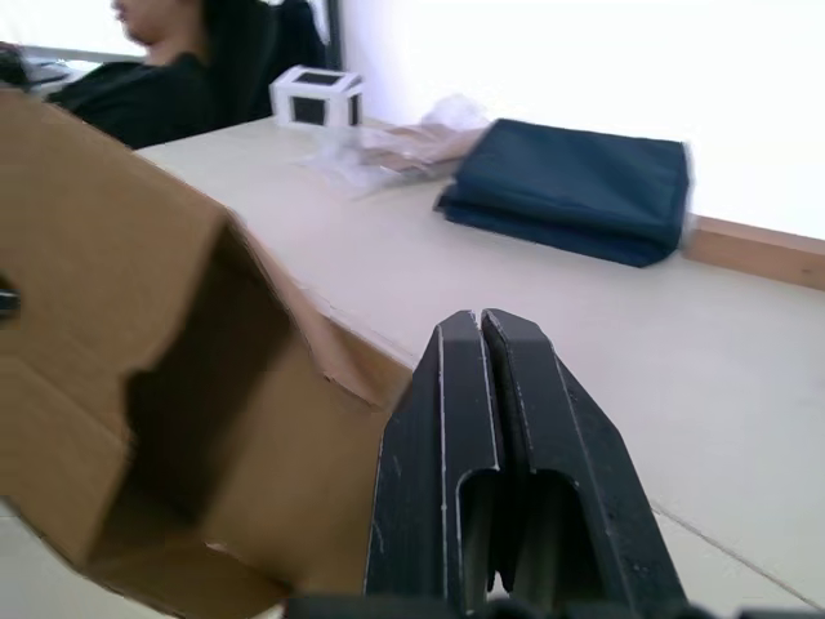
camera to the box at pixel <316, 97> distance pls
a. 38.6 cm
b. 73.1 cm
b
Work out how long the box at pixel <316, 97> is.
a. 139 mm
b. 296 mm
a
